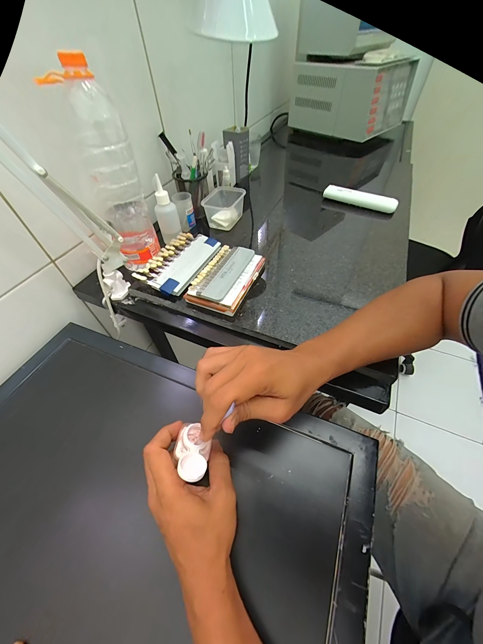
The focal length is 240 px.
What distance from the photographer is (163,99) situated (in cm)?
59.7

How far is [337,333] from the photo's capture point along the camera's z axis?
311 millimetres

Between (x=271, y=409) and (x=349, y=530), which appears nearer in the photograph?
(x=271, y=409)

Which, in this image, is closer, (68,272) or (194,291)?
(194,291)

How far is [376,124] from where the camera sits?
1073 millimetres

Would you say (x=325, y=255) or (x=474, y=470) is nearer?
(x=325, y=255)

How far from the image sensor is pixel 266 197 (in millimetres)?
1431

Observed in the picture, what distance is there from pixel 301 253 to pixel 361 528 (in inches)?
17.86

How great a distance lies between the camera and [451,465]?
95.6cm

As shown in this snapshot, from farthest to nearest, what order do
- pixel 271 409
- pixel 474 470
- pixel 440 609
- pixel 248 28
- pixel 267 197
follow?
pixel 267 197, pixel 474 470, pixel 248 28, pixel 440 609, pixel 271 409

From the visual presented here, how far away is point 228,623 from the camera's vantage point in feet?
0.696

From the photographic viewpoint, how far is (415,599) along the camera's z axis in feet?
1.203

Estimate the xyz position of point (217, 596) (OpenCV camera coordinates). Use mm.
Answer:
(-22, 248, 221)

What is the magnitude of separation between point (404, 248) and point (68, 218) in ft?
2.047

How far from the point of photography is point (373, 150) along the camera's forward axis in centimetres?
104.9

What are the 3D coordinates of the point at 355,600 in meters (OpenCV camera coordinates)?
(0.120, 0.291, 0.255)

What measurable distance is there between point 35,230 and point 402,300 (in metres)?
0.599

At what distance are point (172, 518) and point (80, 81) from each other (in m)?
0.547

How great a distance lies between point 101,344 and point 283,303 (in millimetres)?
352

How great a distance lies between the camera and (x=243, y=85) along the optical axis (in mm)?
818

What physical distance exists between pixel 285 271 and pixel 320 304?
10.8 centimetres

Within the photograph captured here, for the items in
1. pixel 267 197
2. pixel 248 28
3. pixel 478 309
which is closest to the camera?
pixel 478 309

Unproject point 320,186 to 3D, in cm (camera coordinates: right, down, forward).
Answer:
(38.6, -66.0, 118.5)
